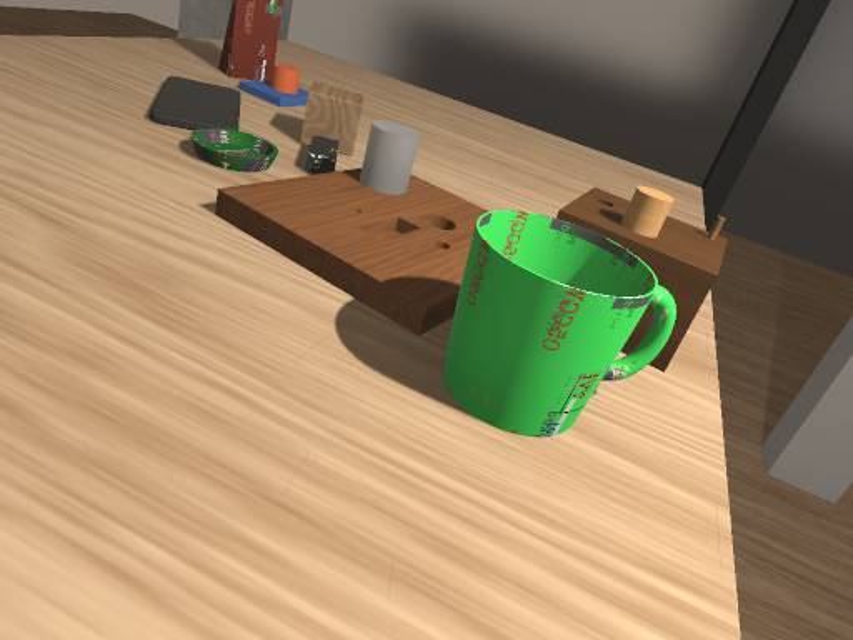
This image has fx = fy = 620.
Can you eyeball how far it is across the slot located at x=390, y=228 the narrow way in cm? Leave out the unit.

1.9

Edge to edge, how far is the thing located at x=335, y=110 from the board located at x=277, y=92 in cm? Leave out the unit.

7.7

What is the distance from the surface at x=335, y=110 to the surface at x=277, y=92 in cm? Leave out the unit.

16.0

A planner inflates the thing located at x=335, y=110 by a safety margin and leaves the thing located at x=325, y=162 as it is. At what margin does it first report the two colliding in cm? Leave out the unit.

1.0

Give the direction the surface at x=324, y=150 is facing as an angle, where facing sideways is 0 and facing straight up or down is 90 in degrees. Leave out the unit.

88

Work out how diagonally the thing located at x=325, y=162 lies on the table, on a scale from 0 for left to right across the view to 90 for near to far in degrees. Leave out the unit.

85

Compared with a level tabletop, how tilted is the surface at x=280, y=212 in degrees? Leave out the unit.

1

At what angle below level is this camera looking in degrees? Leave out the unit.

28

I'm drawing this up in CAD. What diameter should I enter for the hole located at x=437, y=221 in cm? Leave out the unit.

2.7

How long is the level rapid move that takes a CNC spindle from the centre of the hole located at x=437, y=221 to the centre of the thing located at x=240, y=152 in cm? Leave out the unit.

17.6

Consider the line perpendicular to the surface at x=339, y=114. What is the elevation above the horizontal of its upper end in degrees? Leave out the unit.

0

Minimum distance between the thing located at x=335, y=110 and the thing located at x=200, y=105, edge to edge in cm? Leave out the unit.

5.4

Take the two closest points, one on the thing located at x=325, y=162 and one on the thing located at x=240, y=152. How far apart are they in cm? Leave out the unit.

2.3

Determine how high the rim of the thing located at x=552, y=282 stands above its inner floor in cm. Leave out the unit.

7.5

